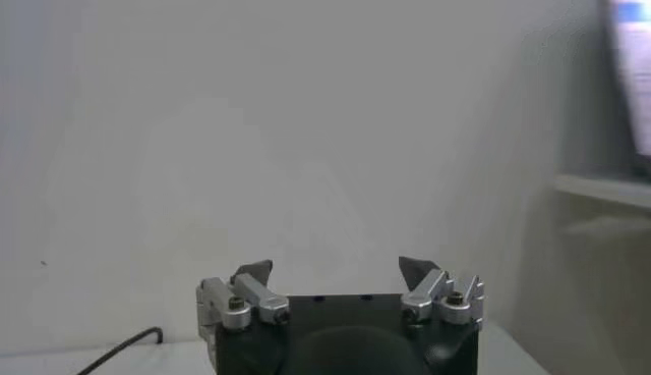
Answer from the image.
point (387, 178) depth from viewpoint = 482 millimetres.
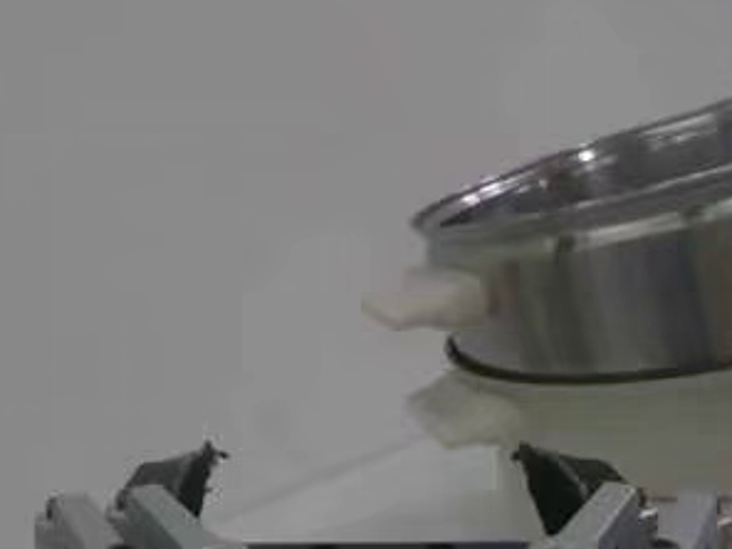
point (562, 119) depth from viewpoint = 733 millimetres.
